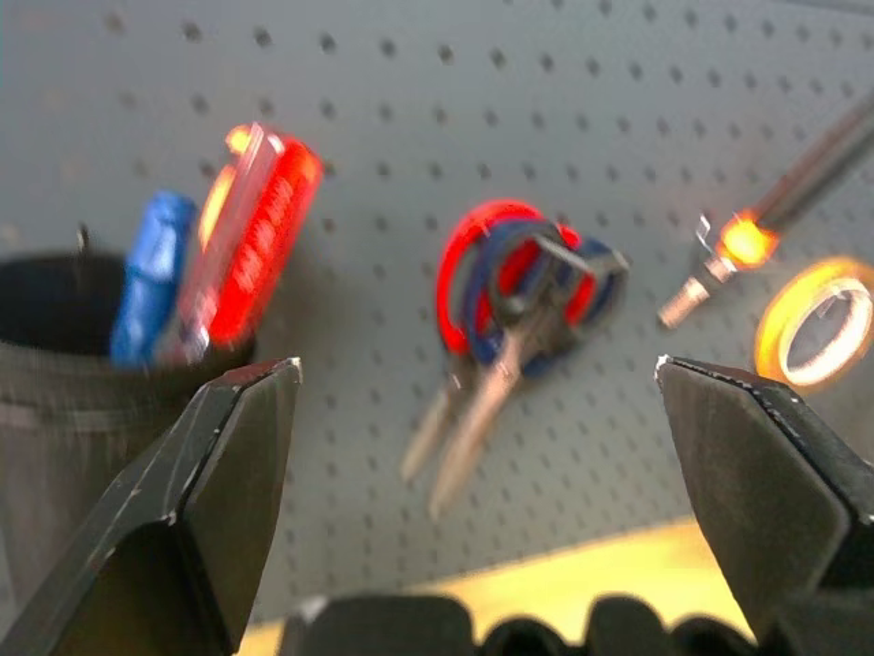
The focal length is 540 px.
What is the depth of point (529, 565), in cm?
40.3
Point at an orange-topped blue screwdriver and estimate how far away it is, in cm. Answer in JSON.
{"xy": [145, 280], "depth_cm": 18.1}
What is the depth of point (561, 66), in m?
0.241
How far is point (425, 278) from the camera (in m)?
0.266
